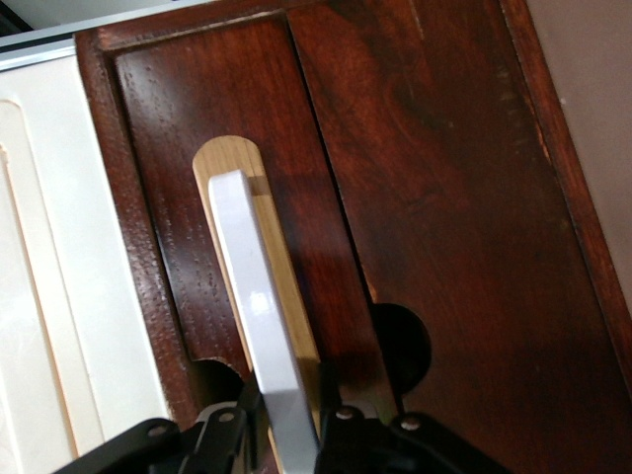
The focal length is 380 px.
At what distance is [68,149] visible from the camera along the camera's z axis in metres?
0.165

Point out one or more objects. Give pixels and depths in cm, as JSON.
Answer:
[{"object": "white bar handle", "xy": [259, 326], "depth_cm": 13.0}]

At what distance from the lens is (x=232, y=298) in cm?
15.7

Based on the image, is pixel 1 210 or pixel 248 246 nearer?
pixel 248 246

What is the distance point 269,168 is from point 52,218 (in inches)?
3.75

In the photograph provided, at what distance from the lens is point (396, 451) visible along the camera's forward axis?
104mm

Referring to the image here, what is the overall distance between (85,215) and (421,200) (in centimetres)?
14.6

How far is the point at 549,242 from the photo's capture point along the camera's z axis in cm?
17.0

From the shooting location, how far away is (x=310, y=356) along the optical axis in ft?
0.502

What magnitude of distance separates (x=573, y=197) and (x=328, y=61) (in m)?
0.125

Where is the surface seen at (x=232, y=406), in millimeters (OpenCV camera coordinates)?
(-28, 52, 121)

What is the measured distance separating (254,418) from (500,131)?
0.509 feet

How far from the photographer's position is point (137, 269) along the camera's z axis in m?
0.163

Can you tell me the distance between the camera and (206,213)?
0.161 m

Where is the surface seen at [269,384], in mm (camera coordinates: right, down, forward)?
(-17, 48, 129)

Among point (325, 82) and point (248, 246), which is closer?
point (248, 246)

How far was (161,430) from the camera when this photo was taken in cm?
10.6
